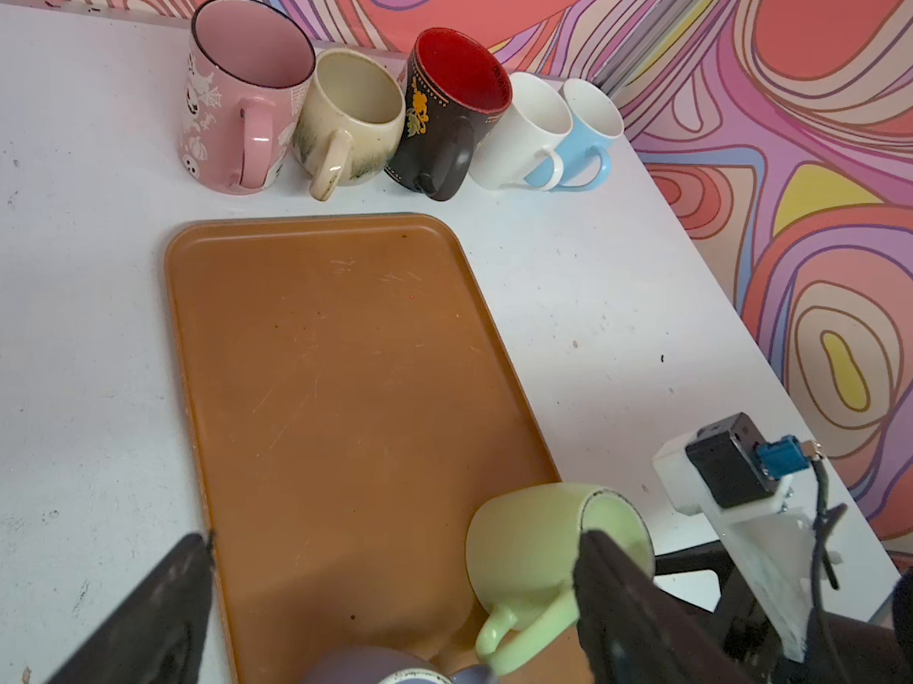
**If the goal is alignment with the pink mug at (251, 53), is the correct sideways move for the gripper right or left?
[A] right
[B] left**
B

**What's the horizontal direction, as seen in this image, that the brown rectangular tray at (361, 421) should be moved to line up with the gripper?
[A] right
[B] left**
A

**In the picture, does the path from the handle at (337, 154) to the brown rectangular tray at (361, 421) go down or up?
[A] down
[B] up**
A

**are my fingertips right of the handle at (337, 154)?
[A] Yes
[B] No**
A

